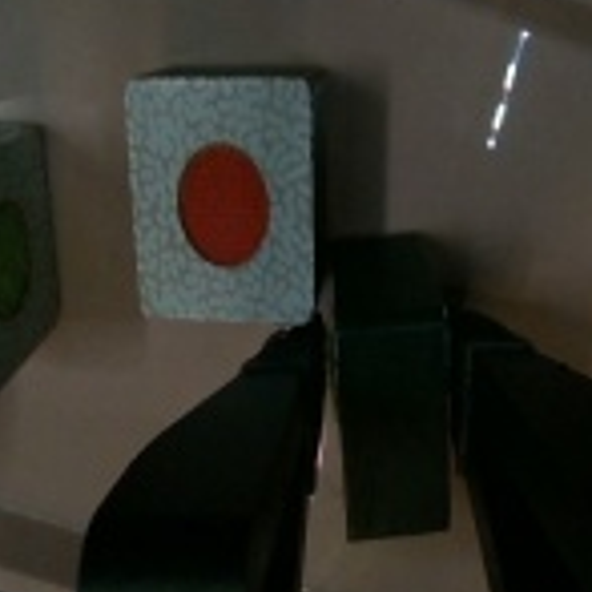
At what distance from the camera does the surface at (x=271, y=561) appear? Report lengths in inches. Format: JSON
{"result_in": 3.4}

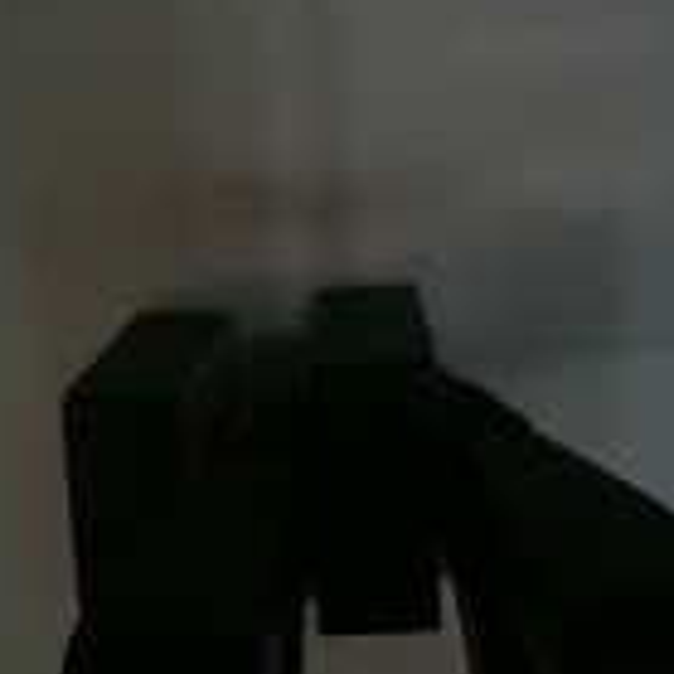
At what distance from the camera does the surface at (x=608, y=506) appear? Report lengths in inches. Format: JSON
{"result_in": 3.6}

